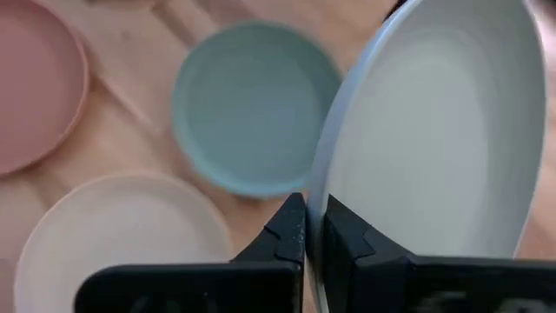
The camera sees the point at [175, 154] at a depth of twelve inches.
The depth of the point at [129, 43] is twelve inches.
The range from the camera to the point at [207, 123] is twelve inches.
The image puts the point at [125, 196] at a depth of eleven inches.
The depth at the point at [97, 13] is twelve inches.
Between the point at [333, 64] and the point at [202, 288], the one more in the foreground is the point at [202, 288].
